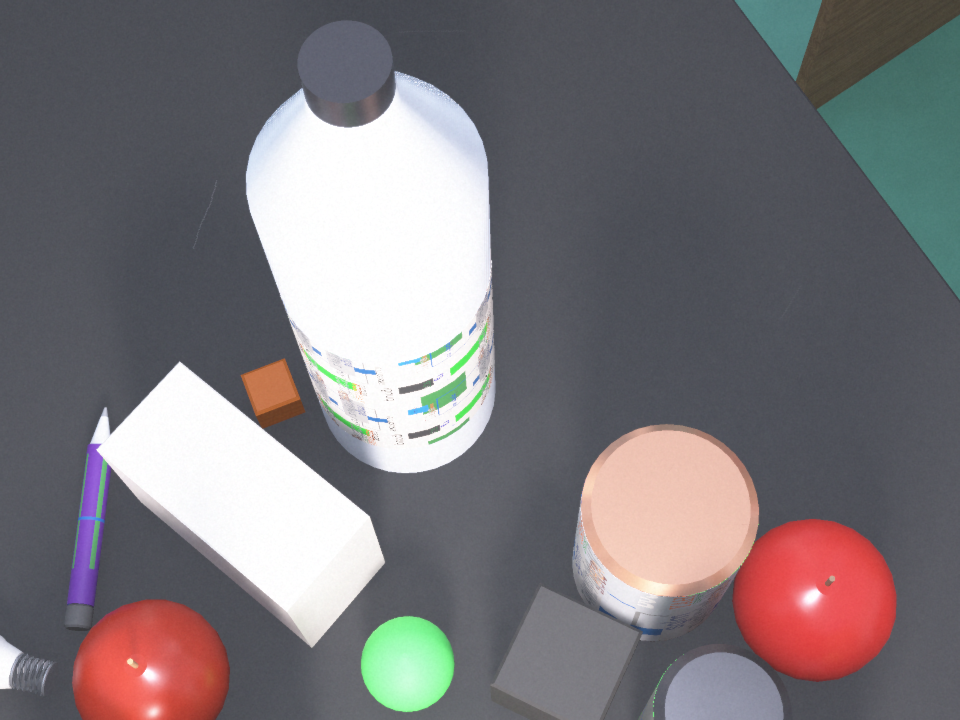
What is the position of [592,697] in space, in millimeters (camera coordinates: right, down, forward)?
(49, 147, 676)

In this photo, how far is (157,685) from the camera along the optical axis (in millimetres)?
670

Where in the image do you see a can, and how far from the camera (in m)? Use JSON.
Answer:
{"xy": [663, 529], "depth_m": 0.641}

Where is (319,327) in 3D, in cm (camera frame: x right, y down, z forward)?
(-6.2, -1.3, 60.1)

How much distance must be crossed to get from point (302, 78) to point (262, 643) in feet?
1.110

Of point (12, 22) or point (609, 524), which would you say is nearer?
point (609, 524)

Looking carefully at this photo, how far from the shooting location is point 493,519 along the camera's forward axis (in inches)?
29.81

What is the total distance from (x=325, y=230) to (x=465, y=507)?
25.8 centimetres

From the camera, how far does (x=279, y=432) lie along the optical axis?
775 mm

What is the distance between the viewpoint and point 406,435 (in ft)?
2.329

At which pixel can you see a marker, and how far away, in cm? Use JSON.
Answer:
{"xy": [89, 533], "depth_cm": 74.6}

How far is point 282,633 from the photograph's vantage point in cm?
74.0

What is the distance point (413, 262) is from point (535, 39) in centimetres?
34.1

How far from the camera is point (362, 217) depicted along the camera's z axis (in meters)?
0.528

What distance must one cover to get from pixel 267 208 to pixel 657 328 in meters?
0.296

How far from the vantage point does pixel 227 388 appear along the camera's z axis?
2.572 ft

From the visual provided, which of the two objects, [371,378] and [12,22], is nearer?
[371,378]

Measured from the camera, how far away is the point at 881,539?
750mm

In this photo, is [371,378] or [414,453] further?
[414,453]
